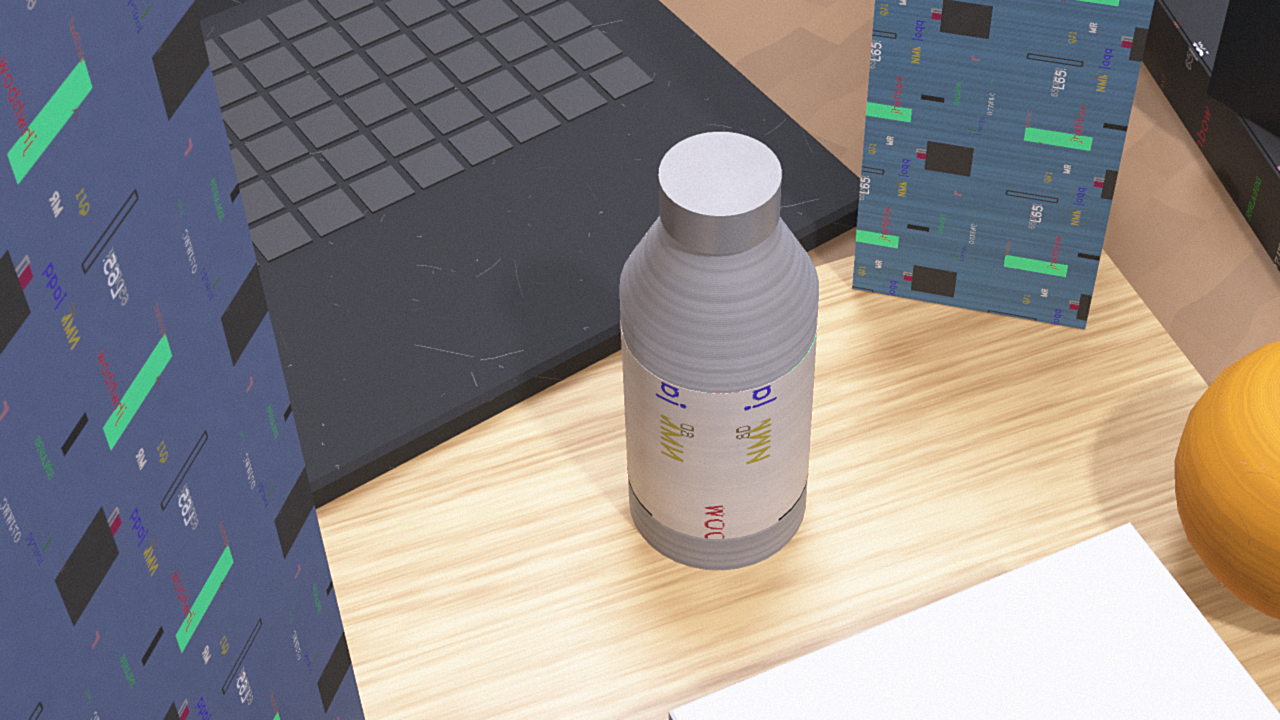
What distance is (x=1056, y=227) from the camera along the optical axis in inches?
23.47

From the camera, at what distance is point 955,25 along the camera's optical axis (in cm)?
55.2

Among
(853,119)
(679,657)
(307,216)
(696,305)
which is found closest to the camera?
(696,305)

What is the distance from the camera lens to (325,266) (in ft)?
2.086

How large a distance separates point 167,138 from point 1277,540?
1.013 feet

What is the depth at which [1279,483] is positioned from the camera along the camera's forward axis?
506mm

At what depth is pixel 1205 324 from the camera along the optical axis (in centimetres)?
62.7

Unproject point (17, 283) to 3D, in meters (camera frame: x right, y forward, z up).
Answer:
(-0.093, 0.298, 0.011)

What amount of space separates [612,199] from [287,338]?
0.116 m

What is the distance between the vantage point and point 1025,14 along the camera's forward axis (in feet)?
1.780

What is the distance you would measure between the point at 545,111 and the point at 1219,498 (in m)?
0.272

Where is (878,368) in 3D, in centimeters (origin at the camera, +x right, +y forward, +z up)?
(7.3, 61.7, -0.3)

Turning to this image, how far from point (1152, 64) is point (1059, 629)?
29.3 centimetres

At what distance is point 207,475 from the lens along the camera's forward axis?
37.7cm

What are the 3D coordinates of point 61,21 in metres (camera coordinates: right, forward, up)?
(-0.085, 0.293, 0.050)

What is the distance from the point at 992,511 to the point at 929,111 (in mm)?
117

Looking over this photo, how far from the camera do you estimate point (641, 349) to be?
512 mm

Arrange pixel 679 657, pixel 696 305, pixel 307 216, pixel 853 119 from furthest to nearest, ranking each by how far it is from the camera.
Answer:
pixel 853 119, pixel 307 216, pixel 679 657, pixel 696 305

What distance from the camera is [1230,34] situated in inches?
24.86

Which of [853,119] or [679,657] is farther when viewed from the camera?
[853,119]

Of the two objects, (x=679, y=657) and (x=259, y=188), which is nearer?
(x=679, y=657)

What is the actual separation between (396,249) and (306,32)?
0.384 feet
